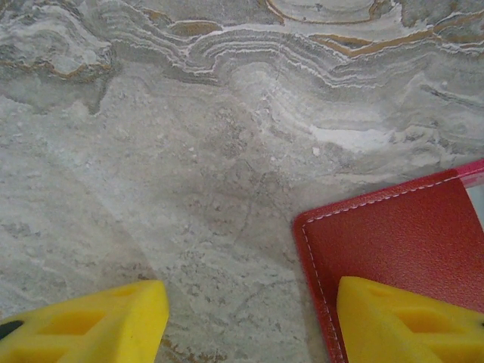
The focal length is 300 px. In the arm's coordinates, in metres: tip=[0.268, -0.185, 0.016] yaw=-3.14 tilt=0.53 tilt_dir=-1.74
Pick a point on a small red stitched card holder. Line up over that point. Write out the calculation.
Small red stitched card holder: pixel (411, 236)
Going straight down, the gripper lands at: (249, 291)
Offset right in the image ≈ 0.054 m
Offset up in the image ≈ 0.017 m
Image right, in the arm's axes = (cos(yaw), sin(yaw)) = (cos(-3.14), sin(-3.14)) = (-1.000, -0.002)
Image up, in the arm's axes = (-sin(yaw), cos(yaw)) = (0.002, -1.000)
Move = offset right × image right + offset up × image up = 0.054 × (-1.000, -0.002) + 0.017 × (0.002, -1.000) = (-0.054, -0.017) m
New position = tip + move = (0.268, -0.185) + (-0.054, -0.017) = (0.214, -0.202) m
Distance to move = √((-0.054)² + (-0.017)²) = 0.057 m
Lined up already (within 0.02 m)? 0.057 ≥ 0.02, so no
